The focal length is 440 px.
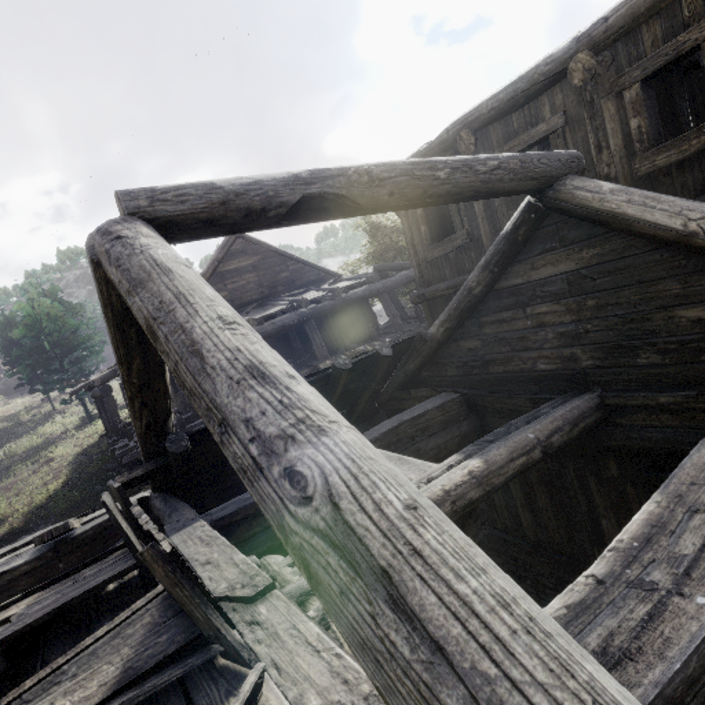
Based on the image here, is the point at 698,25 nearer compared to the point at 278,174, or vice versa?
the point at 278,174

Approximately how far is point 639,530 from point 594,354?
3.15 m

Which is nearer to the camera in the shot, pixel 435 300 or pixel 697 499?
pixel 697 499

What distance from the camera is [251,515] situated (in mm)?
5153

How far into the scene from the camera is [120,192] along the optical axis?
3256 mm

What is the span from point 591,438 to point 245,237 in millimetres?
15965

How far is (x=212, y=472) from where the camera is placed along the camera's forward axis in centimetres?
732

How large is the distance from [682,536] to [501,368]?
4.16 m

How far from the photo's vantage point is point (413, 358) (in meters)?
7.87

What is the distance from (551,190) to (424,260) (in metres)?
5.46

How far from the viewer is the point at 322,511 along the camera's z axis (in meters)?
1.21

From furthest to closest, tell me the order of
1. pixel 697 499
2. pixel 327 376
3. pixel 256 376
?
pixel 327 376 → pixel 697 499 → pixel 256 376

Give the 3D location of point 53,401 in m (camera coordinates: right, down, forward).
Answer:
(-32.62, 5.36, 46.50)

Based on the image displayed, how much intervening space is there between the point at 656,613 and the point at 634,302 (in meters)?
3.70

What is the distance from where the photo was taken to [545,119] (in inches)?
306

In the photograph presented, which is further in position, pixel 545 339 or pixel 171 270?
pixel 545 339

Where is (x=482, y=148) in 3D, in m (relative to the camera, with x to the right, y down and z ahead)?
(2.46, -3.87, 8.79)

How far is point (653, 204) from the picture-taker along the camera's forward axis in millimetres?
4542

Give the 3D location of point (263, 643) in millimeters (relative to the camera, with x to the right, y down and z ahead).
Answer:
(-540, 1762, 2530)

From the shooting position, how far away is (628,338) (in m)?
5.05

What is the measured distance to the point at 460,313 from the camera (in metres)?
6.82

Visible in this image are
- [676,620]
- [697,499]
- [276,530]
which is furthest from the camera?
[697,499]

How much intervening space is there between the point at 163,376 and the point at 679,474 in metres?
4.51
